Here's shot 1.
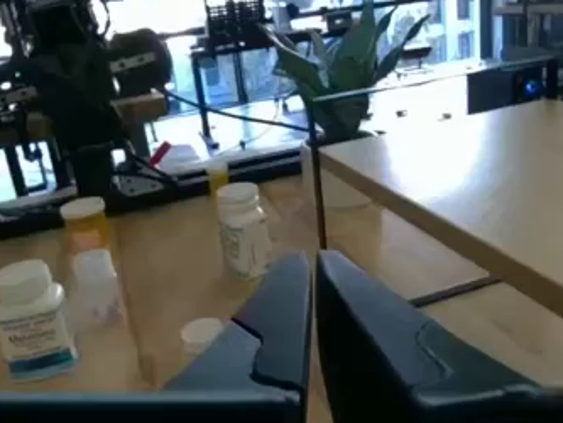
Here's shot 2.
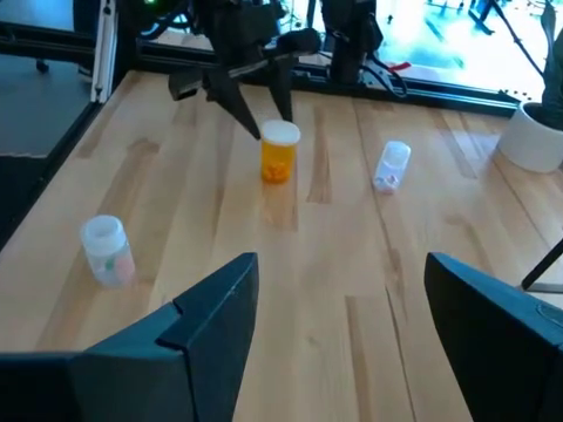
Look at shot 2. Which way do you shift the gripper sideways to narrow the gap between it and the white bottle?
left
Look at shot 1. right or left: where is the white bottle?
left
